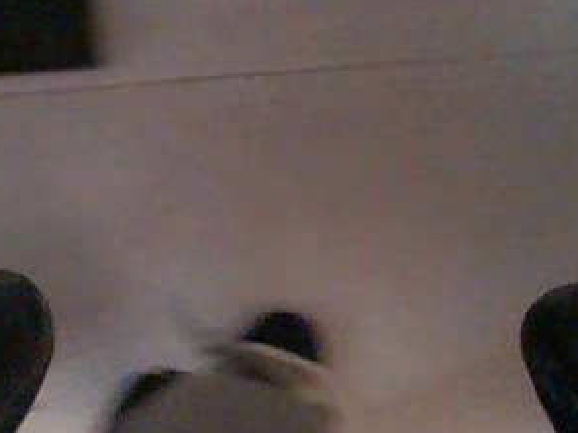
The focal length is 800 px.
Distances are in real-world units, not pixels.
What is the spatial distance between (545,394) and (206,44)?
0.517 metres

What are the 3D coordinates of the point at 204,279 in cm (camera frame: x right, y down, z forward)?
(-6.4, 4.7, 59.5)

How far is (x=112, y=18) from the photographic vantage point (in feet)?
1.898

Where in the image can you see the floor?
(379, 175)

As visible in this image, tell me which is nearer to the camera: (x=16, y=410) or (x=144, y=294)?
(x=16, y=410)

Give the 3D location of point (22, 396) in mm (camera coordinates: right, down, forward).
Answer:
(-32, 21, 92)

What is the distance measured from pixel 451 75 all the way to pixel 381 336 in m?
0.201

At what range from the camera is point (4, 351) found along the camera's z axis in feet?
0.279

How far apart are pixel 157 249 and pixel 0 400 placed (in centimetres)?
51.4

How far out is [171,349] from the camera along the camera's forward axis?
592 mm

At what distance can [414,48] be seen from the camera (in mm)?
598

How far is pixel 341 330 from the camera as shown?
60.0 cm

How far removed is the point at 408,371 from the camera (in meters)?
0.601

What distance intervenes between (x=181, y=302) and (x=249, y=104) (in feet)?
0.514

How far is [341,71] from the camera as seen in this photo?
597 mm

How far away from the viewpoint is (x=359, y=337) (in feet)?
1.971
